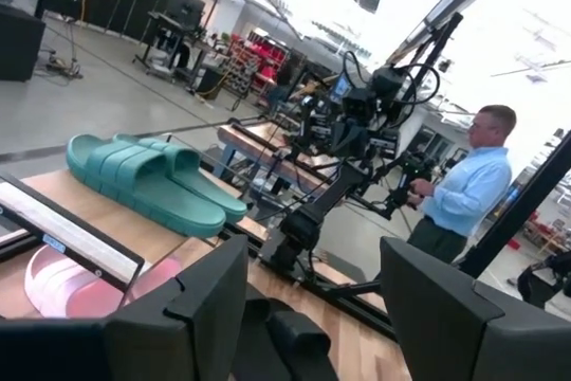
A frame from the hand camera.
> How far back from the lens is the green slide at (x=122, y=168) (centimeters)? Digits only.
46.6
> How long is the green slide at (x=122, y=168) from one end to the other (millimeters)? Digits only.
253
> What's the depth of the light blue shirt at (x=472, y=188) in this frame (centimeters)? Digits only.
170.3
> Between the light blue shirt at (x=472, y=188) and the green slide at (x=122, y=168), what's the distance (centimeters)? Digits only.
168.7
